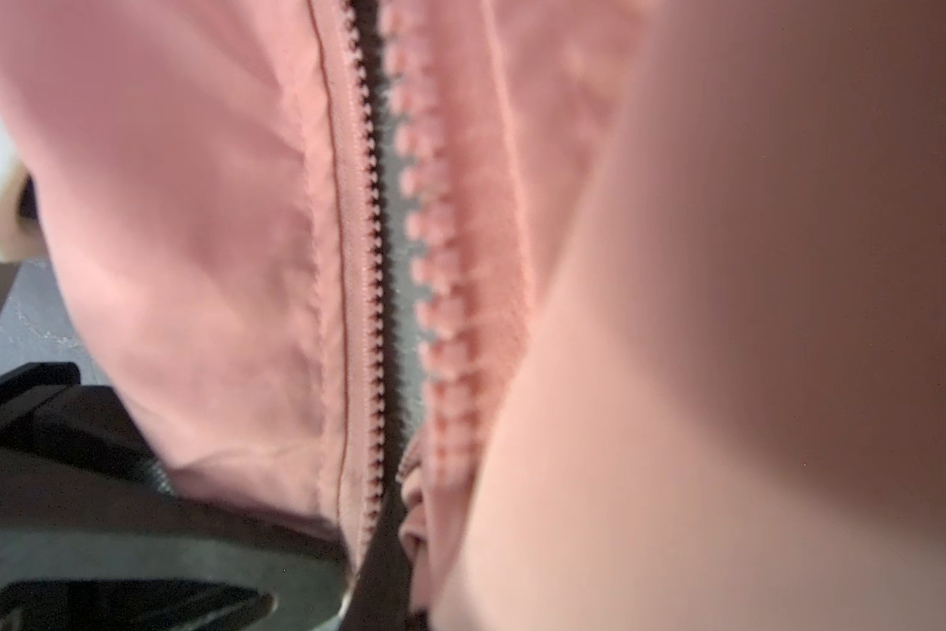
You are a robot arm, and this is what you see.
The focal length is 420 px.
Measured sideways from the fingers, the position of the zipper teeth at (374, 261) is 0.007m to the left.
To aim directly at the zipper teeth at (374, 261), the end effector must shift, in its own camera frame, up.
